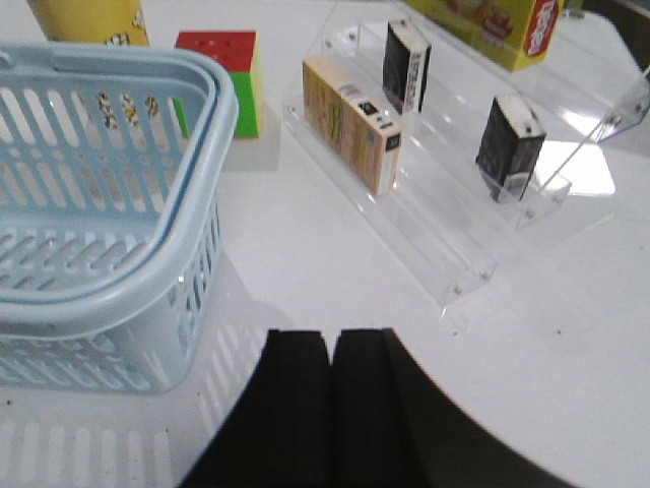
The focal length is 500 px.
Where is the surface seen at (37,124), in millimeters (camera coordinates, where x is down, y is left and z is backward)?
(-88, 233, -413)

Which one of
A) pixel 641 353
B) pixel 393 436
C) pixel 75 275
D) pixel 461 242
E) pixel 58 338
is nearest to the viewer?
pixel 393 436

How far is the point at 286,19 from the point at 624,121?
548mm

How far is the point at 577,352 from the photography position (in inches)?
16.50

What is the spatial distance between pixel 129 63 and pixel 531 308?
385mm

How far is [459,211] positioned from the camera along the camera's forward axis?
520mm

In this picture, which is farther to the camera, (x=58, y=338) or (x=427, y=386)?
(x=58, y=338)

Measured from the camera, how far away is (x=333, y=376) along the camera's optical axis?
10.0 centimetres

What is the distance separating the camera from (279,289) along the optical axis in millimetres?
457

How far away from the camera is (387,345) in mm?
106

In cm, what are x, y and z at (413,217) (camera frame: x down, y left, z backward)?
(-1.6, -9.5, -51.5)

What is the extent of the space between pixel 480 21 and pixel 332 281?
10.21 inches

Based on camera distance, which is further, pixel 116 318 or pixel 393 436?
pixel 116 318

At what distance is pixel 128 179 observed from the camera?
460mm

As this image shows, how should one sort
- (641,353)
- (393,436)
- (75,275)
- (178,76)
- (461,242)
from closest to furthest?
1. (393,436)
2. (178,76)
3. (641,353)
4. (75,275)
5. (461,242)

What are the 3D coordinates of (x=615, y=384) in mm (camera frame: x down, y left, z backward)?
(121, -234, -401)

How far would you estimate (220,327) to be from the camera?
431 mm

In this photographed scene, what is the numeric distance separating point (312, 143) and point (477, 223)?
8.21 inches

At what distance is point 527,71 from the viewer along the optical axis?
42.8 cm

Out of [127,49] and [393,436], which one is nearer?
[393,436]

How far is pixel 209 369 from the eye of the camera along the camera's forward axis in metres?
0.408

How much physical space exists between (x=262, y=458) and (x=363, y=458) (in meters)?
0.016

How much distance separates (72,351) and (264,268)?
19.5 cm
